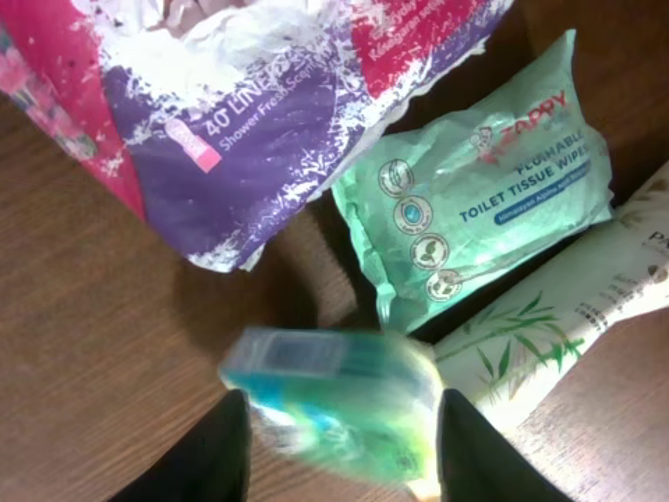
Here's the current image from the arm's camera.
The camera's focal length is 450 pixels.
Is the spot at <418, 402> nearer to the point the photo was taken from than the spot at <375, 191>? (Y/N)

Y

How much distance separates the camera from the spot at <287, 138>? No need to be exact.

Approx. 13 cm

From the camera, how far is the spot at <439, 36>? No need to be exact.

Approx. 14 cm

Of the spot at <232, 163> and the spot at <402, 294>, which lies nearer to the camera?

The spot at <232, 163>

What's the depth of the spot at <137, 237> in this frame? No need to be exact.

Approx. 18 cm

